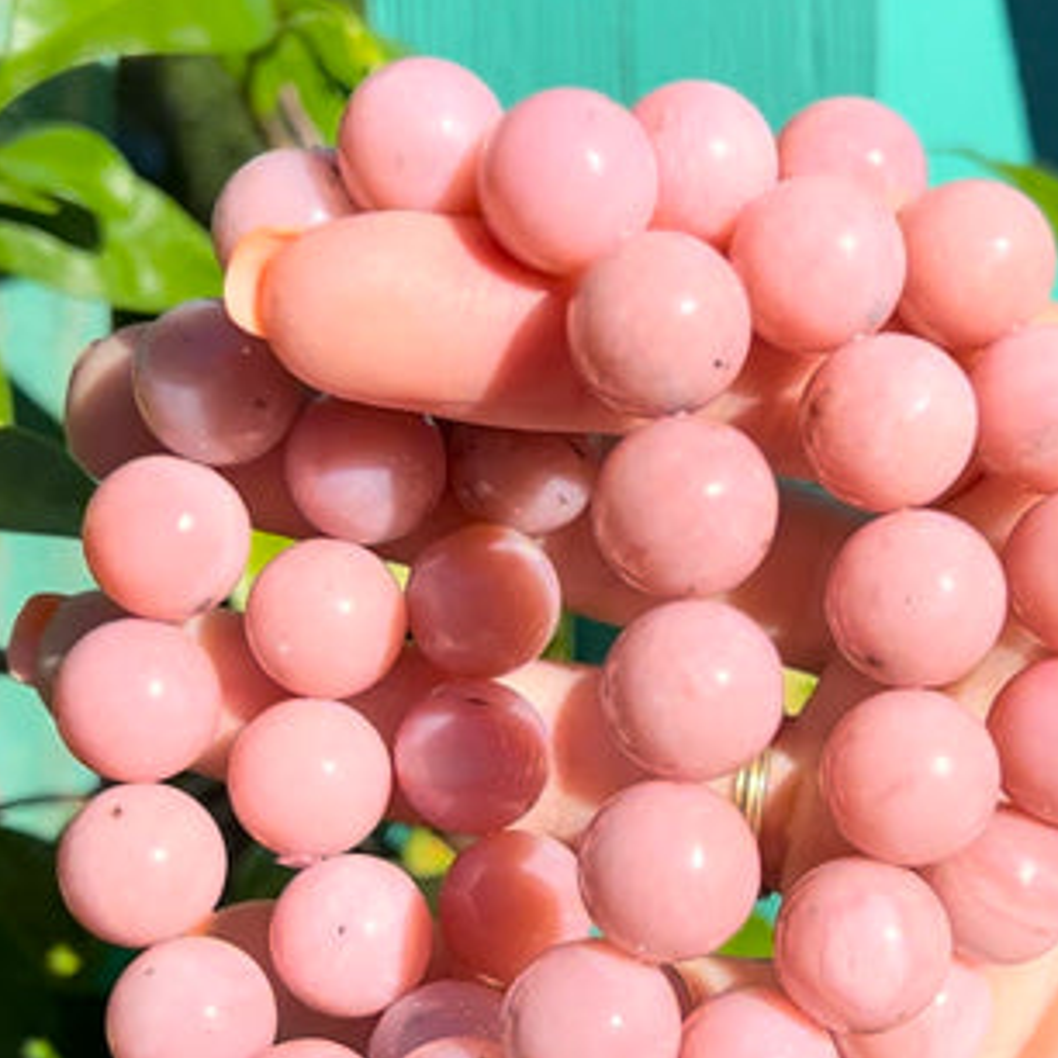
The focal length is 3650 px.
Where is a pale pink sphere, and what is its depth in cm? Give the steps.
Location: (914, 596)
Opposite edges: (828, 624), (1000, 568)
Size in pixels = sqrt((1000 - 828)**2 + (624 - 568)**2) = 181 px
Actual size ~ 1.6 cm
Distance from the camera = focal length * actual size / size in pixels = 3650 * 1.6 / 181 = 32.3 cm
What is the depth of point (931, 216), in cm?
33.0
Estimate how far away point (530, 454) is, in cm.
34.2
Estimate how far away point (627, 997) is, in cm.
31.9
